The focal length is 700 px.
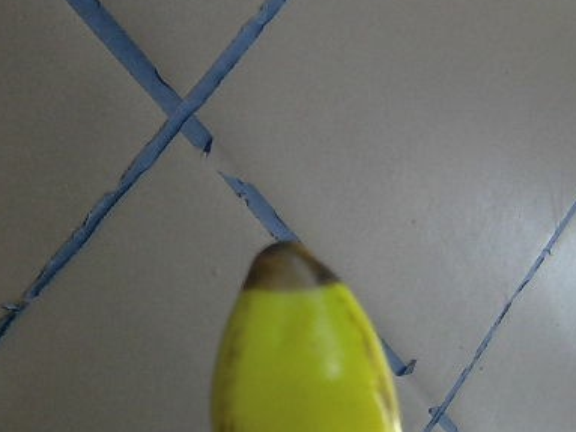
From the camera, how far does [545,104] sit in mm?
542

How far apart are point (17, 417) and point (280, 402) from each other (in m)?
0.219

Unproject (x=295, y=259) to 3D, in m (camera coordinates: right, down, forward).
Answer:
(0.002, 0.010, 0.154)

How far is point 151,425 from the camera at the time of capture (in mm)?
366

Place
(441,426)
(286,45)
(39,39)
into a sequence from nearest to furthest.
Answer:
(39,39) < (286,45) < (441,426)

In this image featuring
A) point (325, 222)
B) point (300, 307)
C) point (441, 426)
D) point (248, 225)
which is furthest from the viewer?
point (441, 426)

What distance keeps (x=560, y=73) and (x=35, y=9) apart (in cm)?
41.9

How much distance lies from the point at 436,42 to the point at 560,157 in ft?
0.726

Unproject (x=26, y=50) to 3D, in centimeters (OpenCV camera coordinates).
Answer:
(-9.7, -6.2, 25.4)

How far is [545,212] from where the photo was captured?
60.5 cm

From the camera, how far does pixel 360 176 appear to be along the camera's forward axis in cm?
41.7

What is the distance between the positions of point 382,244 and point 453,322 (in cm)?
13.9

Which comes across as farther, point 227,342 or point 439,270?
point 439,270

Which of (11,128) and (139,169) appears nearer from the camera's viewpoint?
(11,128)

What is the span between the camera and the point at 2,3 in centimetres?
24.3

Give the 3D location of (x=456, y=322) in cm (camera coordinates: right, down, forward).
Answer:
(13.2, 8.4, 56.2)

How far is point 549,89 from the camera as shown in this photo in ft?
1.772

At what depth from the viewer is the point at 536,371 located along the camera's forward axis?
71.2 cm

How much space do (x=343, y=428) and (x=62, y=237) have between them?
0.195 m

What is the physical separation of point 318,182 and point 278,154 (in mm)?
39

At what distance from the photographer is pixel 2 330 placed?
0.287 metres

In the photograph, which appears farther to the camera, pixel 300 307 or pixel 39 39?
pixel 39 39

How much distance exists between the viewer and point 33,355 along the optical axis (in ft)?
0.989
